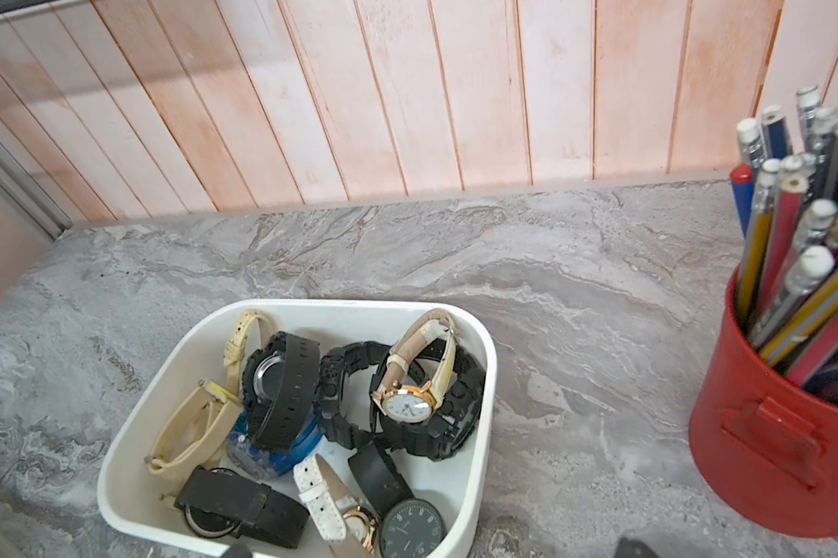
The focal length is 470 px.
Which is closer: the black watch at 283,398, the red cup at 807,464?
The red cup
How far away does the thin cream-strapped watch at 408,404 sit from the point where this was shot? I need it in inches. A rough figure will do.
11 in
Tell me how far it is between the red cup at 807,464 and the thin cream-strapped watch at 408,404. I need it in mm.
190 mm
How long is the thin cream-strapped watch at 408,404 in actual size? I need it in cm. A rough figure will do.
8 cm
